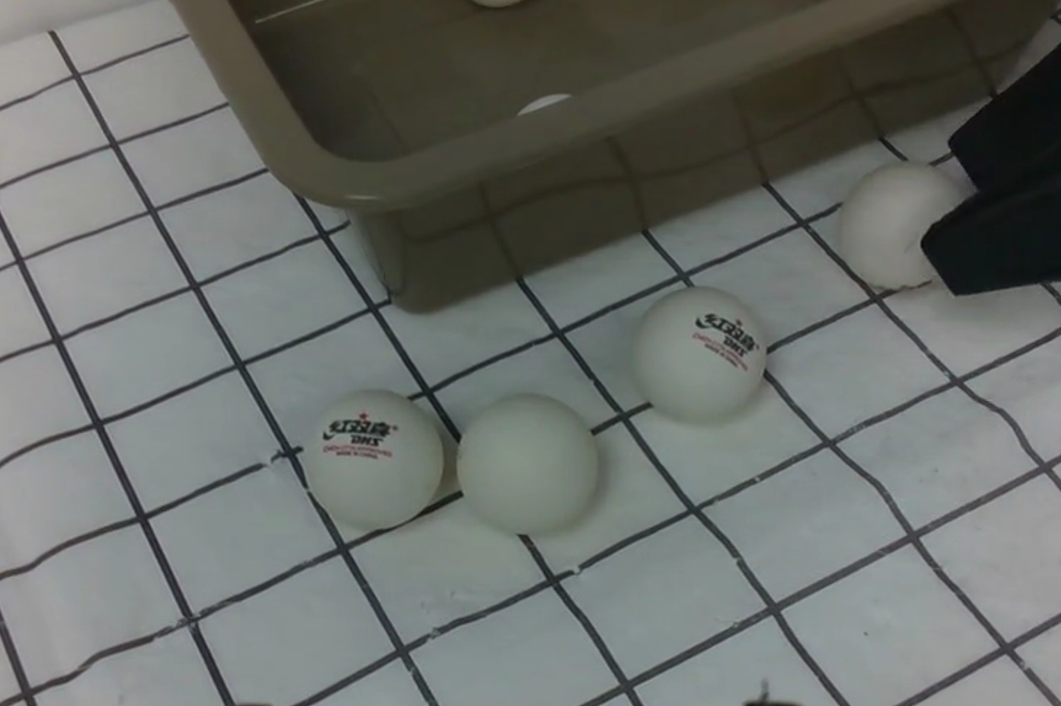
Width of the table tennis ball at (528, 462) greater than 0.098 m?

nope

